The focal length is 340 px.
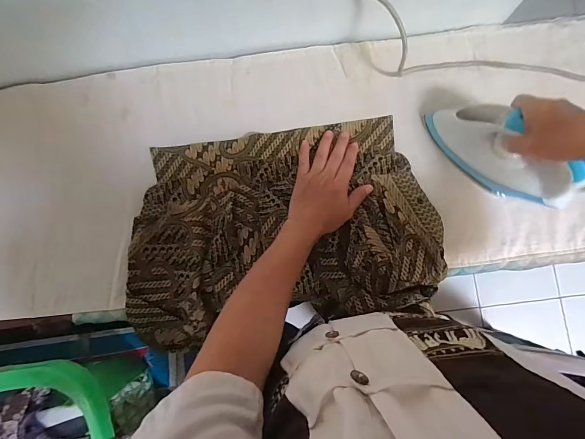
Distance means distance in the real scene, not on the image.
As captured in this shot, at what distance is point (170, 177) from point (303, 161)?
219 millimetres

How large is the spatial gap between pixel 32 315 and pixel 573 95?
0.940 metres

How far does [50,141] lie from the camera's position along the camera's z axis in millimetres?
563

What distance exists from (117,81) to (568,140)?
0.640 m

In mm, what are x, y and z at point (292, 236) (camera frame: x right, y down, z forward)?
(0, 23, 463)

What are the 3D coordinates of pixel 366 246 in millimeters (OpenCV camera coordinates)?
(111, 40, 512)

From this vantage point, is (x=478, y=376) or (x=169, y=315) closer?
(x=478, y=376)

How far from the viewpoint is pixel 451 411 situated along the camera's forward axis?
222mm

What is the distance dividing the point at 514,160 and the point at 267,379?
449mm

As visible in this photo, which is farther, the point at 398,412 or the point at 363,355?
the point at 363,355

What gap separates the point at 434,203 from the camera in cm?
55.0

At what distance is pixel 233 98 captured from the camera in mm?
581

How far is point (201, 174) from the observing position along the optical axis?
1.824 ft

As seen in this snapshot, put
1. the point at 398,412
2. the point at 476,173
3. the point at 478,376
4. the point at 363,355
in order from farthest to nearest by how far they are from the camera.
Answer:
the point at 476,173, the point at 363,355, the point at 478,376, the point at 398,412

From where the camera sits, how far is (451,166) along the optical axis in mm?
543

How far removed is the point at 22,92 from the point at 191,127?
0.266 m

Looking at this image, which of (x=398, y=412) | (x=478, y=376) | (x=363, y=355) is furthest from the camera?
(x=363, y=355)

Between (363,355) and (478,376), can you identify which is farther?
(363,355)

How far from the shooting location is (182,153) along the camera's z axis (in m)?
0.559

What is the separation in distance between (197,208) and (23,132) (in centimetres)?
31.6

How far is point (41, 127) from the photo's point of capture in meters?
0.559

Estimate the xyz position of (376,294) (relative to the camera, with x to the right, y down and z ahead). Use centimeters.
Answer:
(13.0, 11.7, 52.9)

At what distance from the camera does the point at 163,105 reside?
566mm
